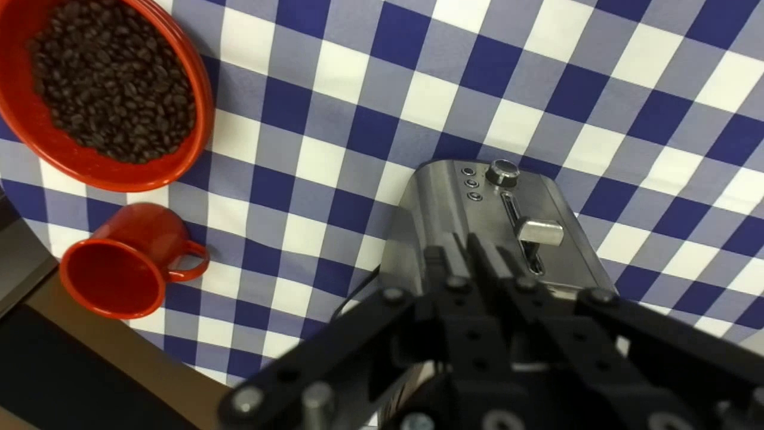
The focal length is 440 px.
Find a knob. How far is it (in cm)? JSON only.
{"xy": [502, 174], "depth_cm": 36.8}
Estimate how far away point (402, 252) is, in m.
0.38
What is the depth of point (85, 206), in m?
0.46
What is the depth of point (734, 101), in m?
0.39
